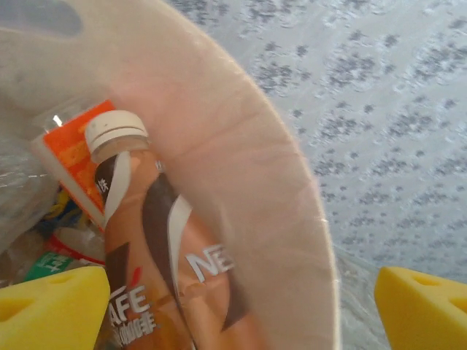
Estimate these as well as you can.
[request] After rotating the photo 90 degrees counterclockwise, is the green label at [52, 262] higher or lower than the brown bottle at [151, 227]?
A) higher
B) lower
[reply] B) lower
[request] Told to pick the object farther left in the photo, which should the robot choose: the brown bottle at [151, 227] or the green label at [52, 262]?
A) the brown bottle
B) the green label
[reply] B) the green label
